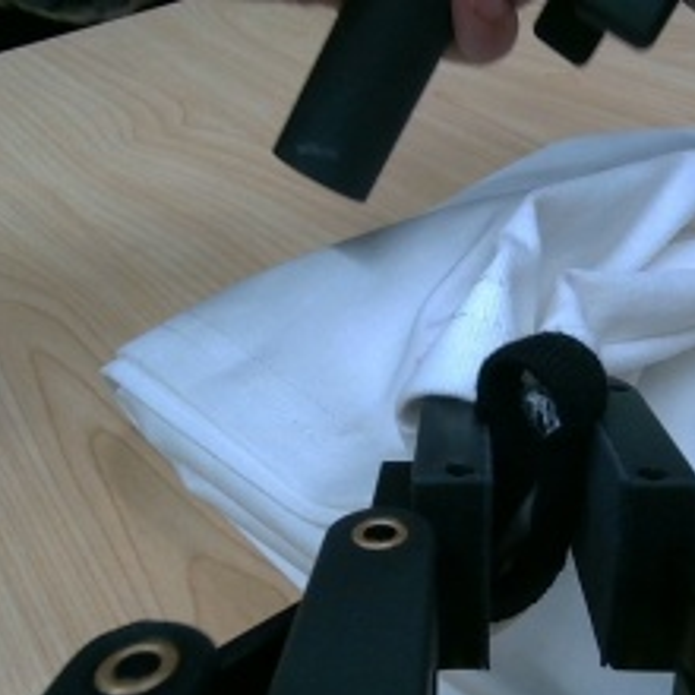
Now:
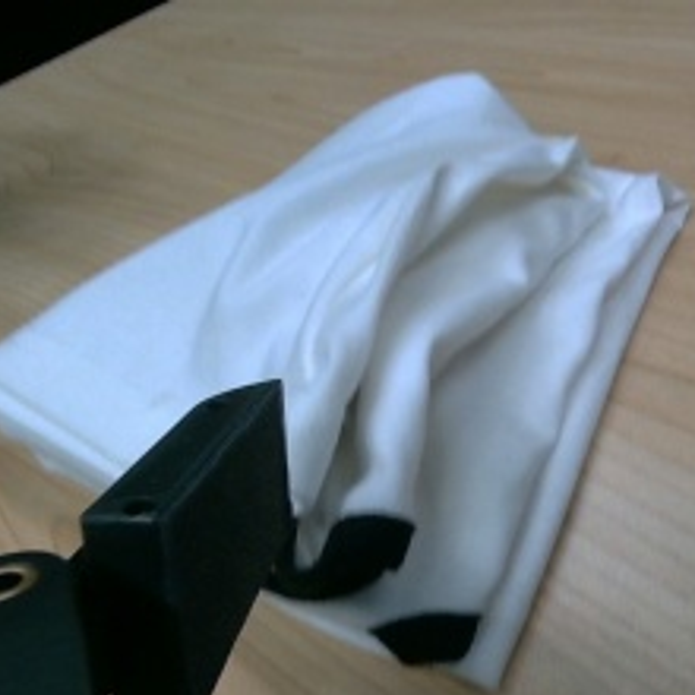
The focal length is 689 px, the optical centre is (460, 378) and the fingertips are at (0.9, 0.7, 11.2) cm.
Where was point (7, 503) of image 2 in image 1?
[132, 517]
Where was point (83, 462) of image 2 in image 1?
[252, 488]
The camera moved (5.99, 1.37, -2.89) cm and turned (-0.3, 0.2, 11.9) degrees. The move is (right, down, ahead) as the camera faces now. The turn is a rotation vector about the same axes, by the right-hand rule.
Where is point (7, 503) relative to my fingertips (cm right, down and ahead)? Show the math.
In image 1: (132, 517)
Lens distortion: small
Corrected for the turn = (132, 517) rotated by (0.3, -0.2, -11.9) degrees = (165, 578)
Parallax in x = 165 - 7 = 158 px
Pixels from centre = 165 - 460 = -295 px
Depth = (focal length × move right - pixels from centre × move ahead) / parallax = (689 × 5.99 - (-295) × (-2.89)) / 158 = (4127.11 - 852.55) / 158 = 3274.56 / 158 = 20.7 cm
Right of the camera = (x - centre x) × depth / focal length = (7 - 460) × 20.7 / 689 = -13.6 cm
Down from the camera = (y - centre y) × depth / focal length = (503 - 378) × 20.7 / 689 = 3.8 cm
From the fingertips = (right, down, depth) - fingertips = (-13.6, 3.8, 20.7) - (0.9, 0.7, 11.2) = (-14.5, 3.1, 9.5) cm
Would closing now pinch that exact spot? no
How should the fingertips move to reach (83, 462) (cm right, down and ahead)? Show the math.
In image 1: (252, 488)
Lens distortion: small
Corrected for the turn = (252, 488) rotated by (0.3, -0.2, -11.9) degrees = (276, 525)
Parallax in x = 276 - 83 = 193 px
Pixels from centre = 276 - 460 = -184 px
Depth = (focal length × move right - pixels from centre × move ahead) / parallax = (689 × 5.99 - (-184) × (-2.89)) / 193 = (4127.11 - 531.76) / 193 = 3595.35 / 193 = 18.6 cm
Right of the camera = (x - centre x) × depth / focal length = (83 - 460) × 18.6 / 689 = -10.2 cm
Down from the camera = (y - centre y) × depth / focal length = (462 - 378) × 18.6 / 689 = 2.3 cm
From the fingertips = (right, down, depth) - fingertips = (-10.2, 2.3, 18.6) - (0.9, 0.7, 11.2) = (-11.1, 1.6, 7.4) cm
Would closing now pinch that exact spot? no
